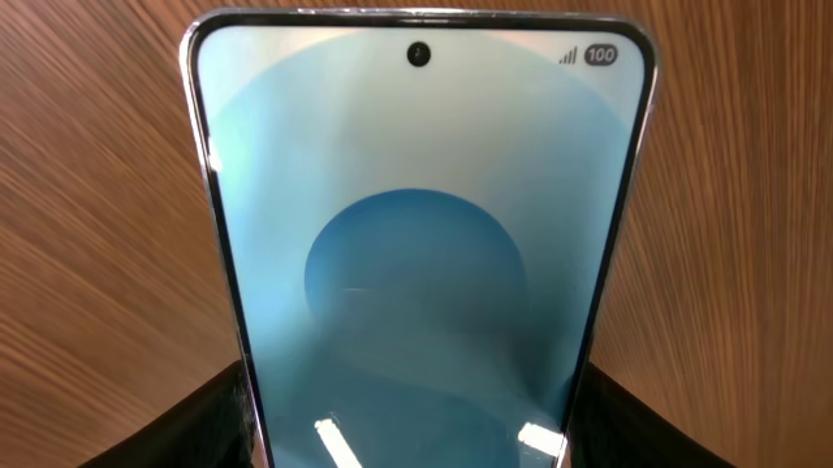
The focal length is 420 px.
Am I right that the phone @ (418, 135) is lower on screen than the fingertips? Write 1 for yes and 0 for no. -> 0
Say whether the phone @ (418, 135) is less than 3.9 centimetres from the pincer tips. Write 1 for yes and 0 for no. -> 0
